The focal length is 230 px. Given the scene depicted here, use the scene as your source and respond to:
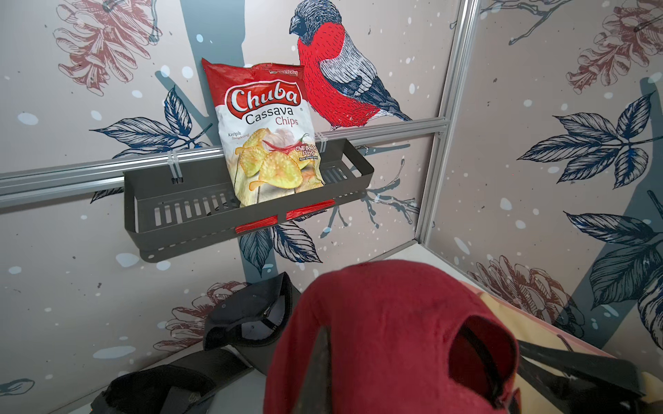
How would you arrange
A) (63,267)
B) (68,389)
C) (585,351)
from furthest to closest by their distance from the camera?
(585,351), (68,389), (63,267)

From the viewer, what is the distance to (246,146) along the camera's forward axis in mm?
377

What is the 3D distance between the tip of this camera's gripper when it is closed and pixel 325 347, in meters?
0.017

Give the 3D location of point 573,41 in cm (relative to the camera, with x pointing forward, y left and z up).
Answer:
(48.0, -50.3, 31.1)

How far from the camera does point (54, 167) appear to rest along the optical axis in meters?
0.318

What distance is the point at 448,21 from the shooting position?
0.621m

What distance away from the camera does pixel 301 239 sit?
0.669m

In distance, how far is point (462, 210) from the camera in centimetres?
77.4

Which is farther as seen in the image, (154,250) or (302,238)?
(302,238)

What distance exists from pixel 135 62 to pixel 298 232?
1.503 ft

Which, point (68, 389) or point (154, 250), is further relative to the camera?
point (68, 389)

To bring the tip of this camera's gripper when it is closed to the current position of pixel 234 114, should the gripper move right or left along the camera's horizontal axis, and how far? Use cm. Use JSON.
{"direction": "left", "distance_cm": 16.1}

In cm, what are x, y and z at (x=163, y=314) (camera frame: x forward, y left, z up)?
(52.4, 37.4, -23.6)

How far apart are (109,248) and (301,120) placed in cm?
41.5

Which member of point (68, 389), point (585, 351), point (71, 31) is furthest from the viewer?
point (585, 351)

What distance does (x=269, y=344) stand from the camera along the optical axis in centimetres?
51.4

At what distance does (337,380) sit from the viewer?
6.6 cm

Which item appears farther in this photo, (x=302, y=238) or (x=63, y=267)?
(x=302, y=238)

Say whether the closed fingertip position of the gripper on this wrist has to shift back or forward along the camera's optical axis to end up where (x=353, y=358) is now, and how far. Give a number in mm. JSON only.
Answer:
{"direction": "back", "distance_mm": 26}

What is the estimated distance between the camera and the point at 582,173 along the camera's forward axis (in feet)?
1.688

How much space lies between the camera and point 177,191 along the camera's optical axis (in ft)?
1.308

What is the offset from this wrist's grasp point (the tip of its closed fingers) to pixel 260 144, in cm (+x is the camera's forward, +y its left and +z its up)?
(28.4, 11.4, 13.9)

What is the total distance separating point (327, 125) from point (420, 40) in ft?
1.066

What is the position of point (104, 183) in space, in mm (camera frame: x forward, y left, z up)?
(341, 330, 26)

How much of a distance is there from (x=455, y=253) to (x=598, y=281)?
34.8 centimetres

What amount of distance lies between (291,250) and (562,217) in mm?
687

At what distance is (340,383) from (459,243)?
34.62 inches
